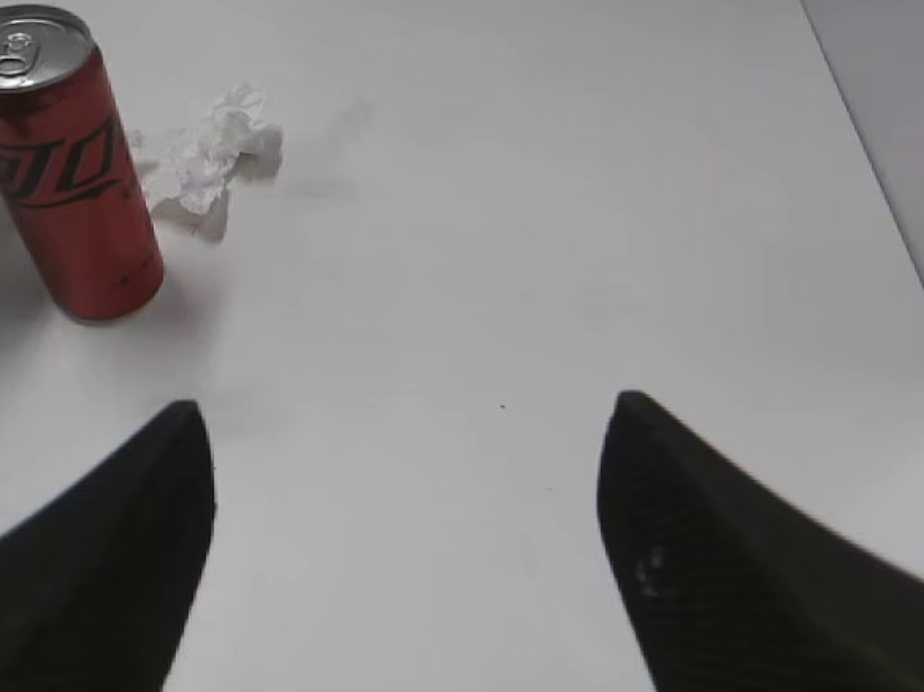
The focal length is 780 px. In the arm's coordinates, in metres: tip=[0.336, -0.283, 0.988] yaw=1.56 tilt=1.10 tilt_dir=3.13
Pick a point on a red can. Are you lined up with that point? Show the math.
Red can: pixel (56, 162)
Going straight down, the gripper lands: below the picture
Error right in the picture ≈ -0.133 m
Error up in the picture ≈ 0.179 m
Picture right, in the arm's axes = (cos(yaw), sin(yaw)) = (cos(1.56), sin(1.56)) = (0.011, 1.000)
Picture up, in the arm's axes = (-sin(yaw), cos(yaw)) = (-1.000, 0.011)
Move = error right × picture right + error up × picture up = -0.133 × (0.011, 1.000) + 0.179 × (-1.000, 0.011) = (-0.180, -0.131) m
Goal = tip + move = (0.336, -0.283) + (-0.180, -0.131) = (0.156, -0.414) m
Distance to move = √((-0.180)² + (-0.131)²) = 0.223 m
Lined up (within 0.02 m)? 0.223 ≥ 0.02, so no
